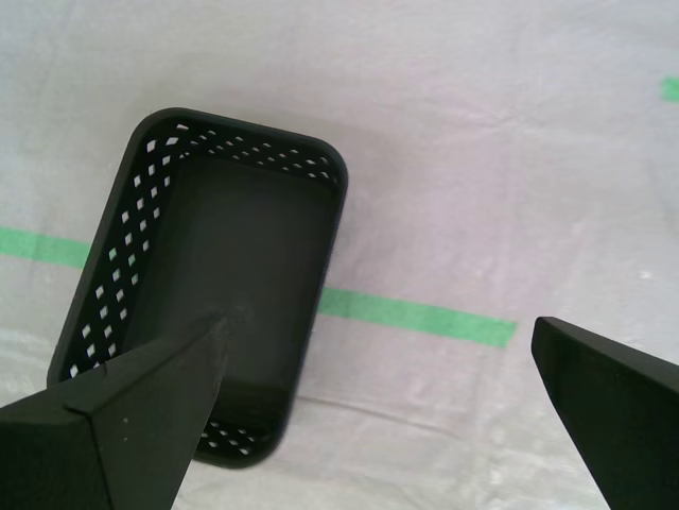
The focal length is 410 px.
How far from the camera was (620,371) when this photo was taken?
0.08 meters

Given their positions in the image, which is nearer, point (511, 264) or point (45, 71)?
point (511, 264)

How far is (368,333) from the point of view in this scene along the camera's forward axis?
287 mm

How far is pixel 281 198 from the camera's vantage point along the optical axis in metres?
0.30

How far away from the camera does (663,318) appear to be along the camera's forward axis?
0.944 feet

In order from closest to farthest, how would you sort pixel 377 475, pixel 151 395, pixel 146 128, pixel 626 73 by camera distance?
pixel 151 395
pixel 146 128
pixel 377 475
pixel 626 73

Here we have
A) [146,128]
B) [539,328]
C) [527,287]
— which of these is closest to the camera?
[539,328]

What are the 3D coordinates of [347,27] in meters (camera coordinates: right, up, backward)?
(0.001, 0.184, -0.324)

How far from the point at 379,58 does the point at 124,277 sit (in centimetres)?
24.6

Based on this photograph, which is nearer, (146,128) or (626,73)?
(146,128)

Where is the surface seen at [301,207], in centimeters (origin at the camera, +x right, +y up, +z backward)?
(-3.2, 3.7, -29.9)

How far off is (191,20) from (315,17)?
0.10 meters

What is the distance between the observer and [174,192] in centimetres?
30.0

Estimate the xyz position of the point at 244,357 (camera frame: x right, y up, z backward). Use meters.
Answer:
(-0.070, -0.068, -0.281)

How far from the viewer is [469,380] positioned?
281 millimetres

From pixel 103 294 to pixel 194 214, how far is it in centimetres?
8.2

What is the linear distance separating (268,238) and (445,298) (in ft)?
0.43

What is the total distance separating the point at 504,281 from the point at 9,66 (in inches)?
16.30

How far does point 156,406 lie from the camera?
0.237ft

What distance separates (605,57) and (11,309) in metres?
0.48

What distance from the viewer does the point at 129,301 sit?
27.9cm

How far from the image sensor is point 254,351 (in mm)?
282

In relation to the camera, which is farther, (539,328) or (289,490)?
(289,490)
